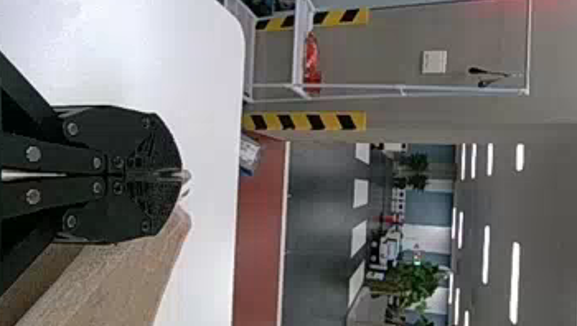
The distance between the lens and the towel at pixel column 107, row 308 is 33 cm.
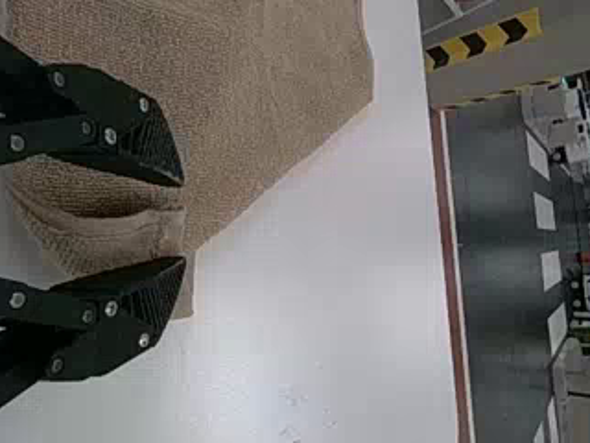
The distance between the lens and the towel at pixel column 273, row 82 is 30 cm.
